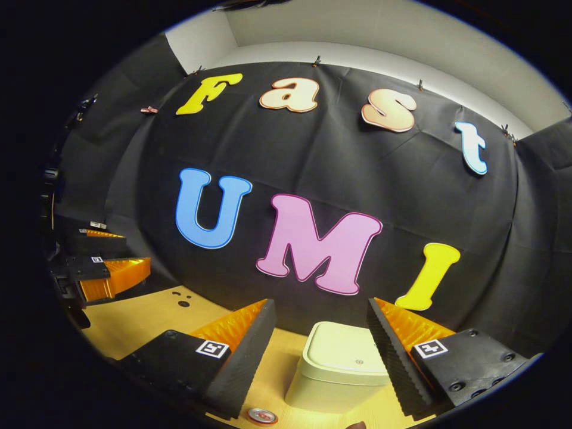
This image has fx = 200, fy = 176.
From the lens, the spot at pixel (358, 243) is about 53.9 cm away.
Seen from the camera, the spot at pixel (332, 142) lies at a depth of 57.2 cm.
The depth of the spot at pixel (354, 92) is 56.9 cm.
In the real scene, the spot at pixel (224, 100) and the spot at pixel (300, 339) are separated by 114.7 cm, point to point.
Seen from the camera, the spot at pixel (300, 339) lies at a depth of 62.7 cm.
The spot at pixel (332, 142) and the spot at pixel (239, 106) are 40.3 cm apart.
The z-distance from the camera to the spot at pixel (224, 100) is 63.0 cm.
